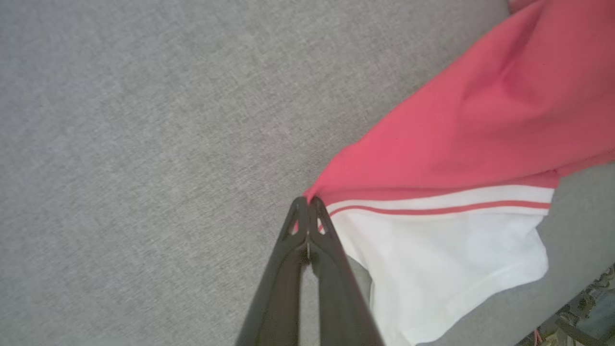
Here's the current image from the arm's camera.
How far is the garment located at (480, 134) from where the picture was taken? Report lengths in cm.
9.8
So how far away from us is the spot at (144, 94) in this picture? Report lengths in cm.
11.9
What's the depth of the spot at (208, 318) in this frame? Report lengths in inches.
5.2
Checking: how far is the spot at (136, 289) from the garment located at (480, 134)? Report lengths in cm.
18.9
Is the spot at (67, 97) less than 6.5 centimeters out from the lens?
No.
